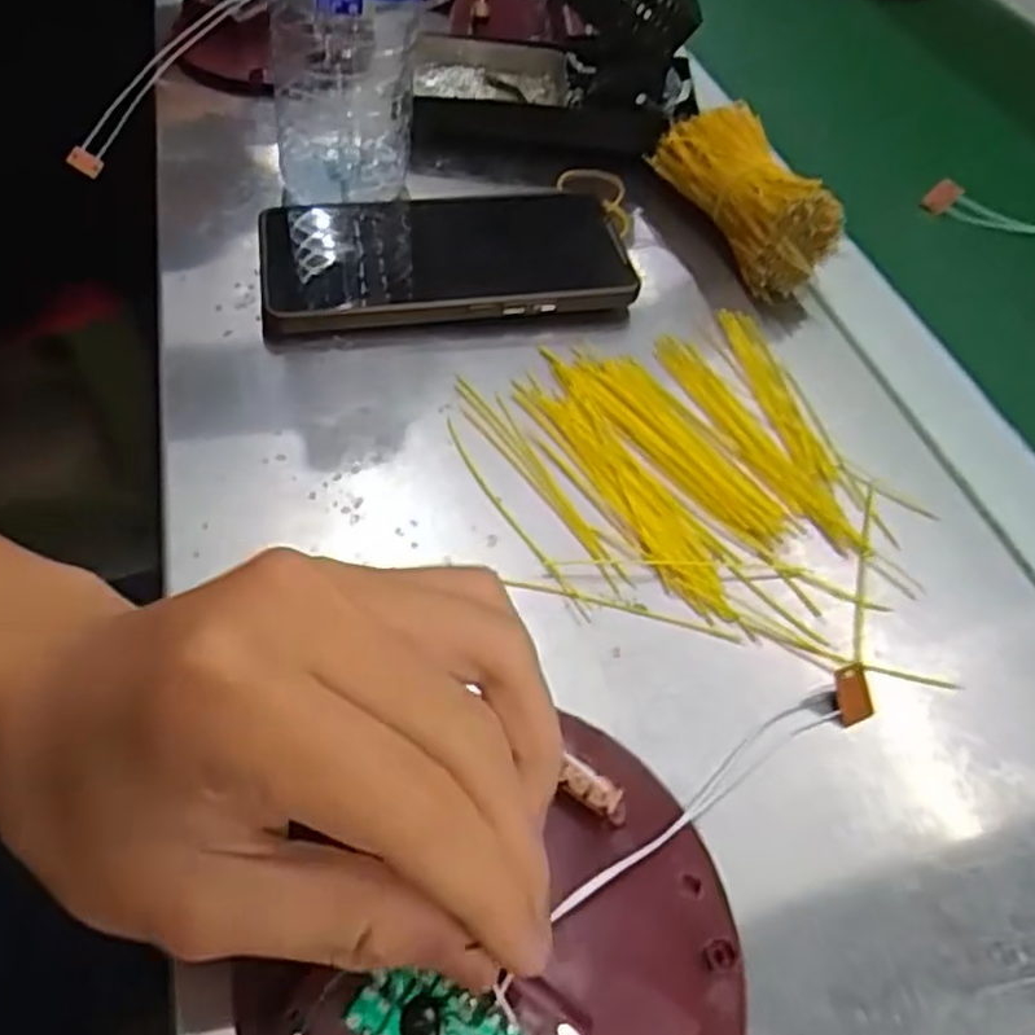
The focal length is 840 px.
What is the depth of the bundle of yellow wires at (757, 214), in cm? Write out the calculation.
Opposite edges: (682, 120), (807, 283)
Physical size ≈ 9.7 cm
Size in the image = √((807 - 682)² + (283 - 120)²) = 205 px
Distance = focal length · physical size / size in the image = 840 · 9.7 / 205 = 39.7 cm
